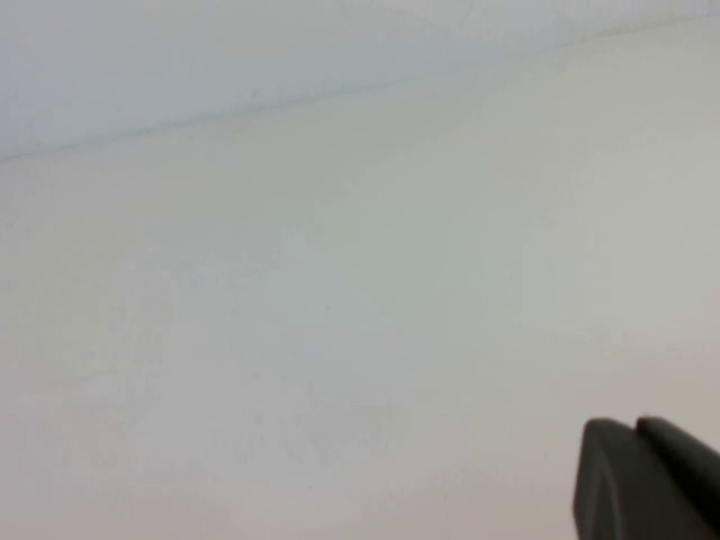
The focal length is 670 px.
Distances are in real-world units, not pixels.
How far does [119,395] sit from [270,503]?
0.342ft

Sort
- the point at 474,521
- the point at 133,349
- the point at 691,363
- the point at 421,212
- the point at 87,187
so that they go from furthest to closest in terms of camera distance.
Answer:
the point at 87,187 → the point at 421,212 → the point at 133,349 → the point at 691,363 → the point at 474,521

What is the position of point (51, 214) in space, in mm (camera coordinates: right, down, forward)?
(-212, -52, 476)

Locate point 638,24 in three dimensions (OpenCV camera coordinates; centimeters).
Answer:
(25.6, -23.7, 61.3)

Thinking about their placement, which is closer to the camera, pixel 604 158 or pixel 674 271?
pixel 674 271

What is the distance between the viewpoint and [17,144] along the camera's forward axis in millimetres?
548

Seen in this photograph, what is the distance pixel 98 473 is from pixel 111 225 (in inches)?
8.16

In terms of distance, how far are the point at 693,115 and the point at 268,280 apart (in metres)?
0.329

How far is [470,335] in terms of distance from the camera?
0.342 meters

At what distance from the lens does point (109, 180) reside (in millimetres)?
506

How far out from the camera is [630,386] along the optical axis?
0.308 metres

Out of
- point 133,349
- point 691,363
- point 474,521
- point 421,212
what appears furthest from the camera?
point 421,212

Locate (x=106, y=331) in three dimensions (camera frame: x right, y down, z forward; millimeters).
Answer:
(-136, 24, 372)

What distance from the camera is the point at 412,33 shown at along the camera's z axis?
572 millimetres

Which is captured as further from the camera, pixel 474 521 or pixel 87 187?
pixel 87 187

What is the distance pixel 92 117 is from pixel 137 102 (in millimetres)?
38

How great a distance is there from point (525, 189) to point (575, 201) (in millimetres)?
32

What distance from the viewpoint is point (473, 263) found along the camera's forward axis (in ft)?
1.267

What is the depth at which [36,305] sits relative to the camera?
1.301ft

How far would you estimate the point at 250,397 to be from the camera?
1.066 ft

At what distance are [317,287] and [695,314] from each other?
0.643 ft

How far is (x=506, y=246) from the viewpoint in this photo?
0.395 m

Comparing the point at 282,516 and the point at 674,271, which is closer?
the point at 282,516
